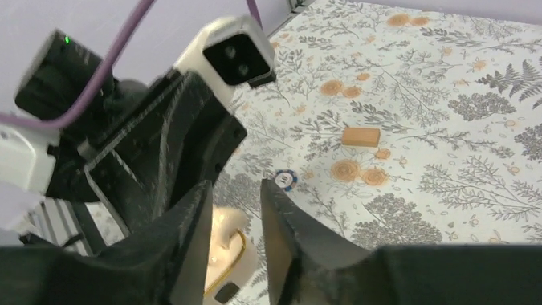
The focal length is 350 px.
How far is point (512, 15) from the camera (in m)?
0.546
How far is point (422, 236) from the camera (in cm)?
38.9
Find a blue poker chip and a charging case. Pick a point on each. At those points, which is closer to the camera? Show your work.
Blue poker chip: pixel (285, 176), depth ≈ 52.1 cm
Charging case: pixel (233, 255), depth ≈ 17.4 cm
Compare the depths: 17.4 < 52.1
Answer: charging case
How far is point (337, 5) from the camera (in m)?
0.778
